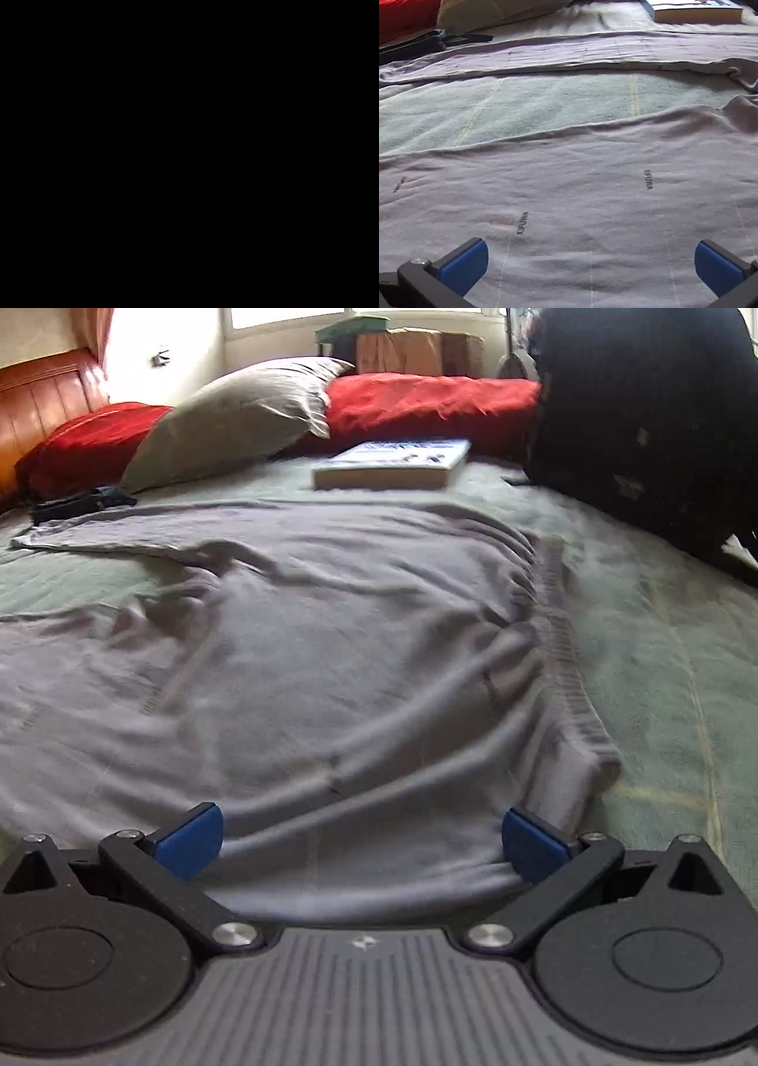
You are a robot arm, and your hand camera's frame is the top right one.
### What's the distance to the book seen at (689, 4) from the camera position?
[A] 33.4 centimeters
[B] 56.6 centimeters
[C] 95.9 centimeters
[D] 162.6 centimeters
B

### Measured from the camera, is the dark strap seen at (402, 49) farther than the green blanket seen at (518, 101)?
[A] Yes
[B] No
A

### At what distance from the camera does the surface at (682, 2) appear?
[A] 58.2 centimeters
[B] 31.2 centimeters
A

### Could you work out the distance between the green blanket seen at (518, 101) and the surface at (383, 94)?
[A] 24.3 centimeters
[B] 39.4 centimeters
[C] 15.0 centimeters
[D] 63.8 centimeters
A

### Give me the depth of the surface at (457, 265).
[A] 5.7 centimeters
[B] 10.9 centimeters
B

